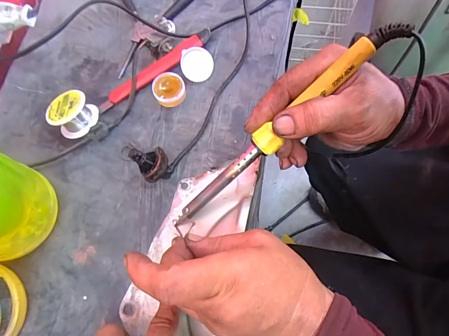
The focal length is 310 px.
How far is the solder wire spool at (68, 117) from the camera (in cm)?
31.8
